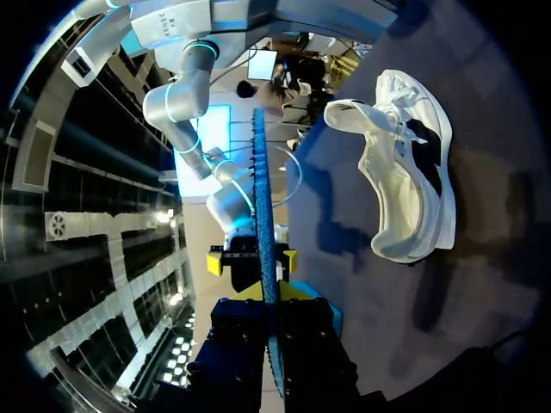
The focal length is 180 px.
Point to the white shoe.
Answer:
(405, 172)

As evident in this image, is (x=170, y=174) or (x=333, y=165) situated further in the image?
(x=170, y=174)

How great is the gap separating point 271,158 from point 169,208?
558.8 cm

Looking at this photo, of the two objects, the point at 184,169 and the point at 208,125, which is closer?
the point at 208,125

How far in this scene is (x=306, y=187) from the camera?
780 mm

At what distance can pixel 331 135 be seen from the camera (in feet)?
1.667

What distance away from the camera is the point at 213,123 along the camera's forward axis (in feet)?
5.409

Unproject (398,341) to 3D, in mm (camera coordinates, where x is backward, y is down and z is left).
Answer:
(-213, 245, -233)

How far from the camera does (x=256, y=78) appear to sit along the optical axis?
6.987 ft

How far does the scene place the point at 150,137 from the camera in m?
4.759

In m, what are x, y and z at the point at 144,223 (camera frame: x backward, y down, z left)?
(-4.801, 0.406, 4.195)

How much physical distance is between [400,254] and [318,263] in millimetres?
495

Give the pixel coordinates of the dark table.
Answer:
(491, 284)

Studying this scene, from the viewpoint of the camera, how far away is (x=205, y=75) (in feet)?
1.230

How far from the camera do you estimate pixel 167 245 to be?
603.2 cm

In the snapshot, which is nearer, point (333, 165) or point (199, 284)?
point (333, 165)

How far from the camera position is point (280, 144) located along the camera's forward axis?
223.4 cm

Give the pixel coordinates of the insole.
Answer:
(264,214)

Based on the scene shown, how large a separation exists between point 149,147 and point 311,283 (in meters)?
6.451

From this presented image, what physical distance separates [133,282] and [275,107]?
586.9cm
